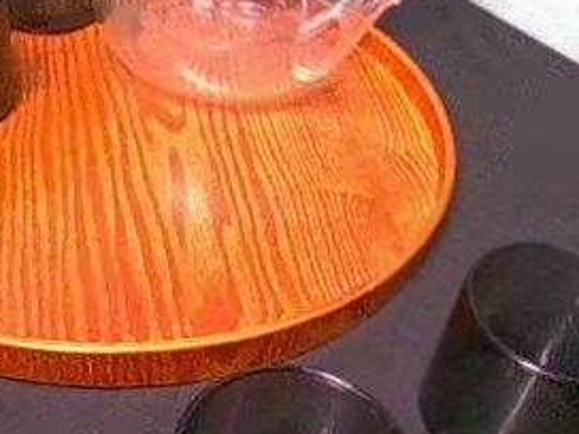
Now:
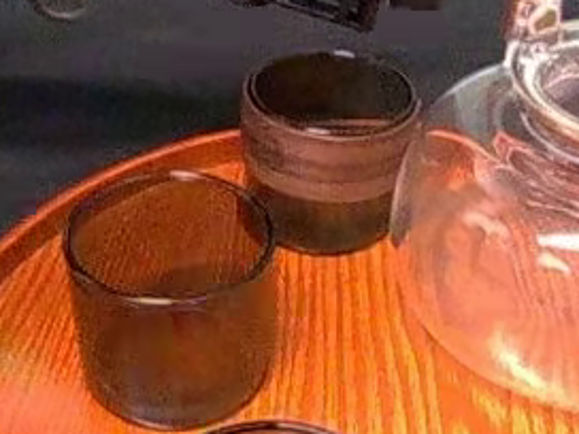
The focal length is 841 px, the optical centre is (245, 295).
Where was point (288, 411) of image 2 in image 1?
[35, 125]
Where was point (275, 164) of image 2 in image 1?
out of view
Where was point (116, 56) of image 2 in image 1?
out of view
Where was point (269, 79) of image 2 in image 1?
out of view
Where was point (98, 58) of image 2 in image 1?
out of view
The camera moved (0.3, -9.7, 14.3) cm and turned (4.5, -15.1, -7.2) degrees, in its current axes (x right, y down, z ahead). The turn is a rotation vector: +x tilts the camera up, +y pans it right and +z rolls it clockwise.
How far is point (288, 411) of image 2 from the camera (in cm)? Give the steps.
Match in image 1: (35, 125)
Lens distortion: small
Corrected for the turn = (35, 125) rotated by (-4.5, 15.1, 7.2) degrees = (279, 186)
Shift in y = 186 - 411 = -225 px
Pixels from centre = 186 - 295 = -109 px
Depth = (focal length * move down - pixels from centre * move ahead) / shift = (841 * (-9.7) - (-109) * 14.3) / (-225) = (-8157.7 - (-1558.7)) / (-225) = -6599 / (-225) = 29.3 cm
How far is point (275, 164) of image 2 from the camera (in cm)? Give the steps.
Match in image 1: out of view, so can't triangulate
Depth by eye ~ 32.3 cm
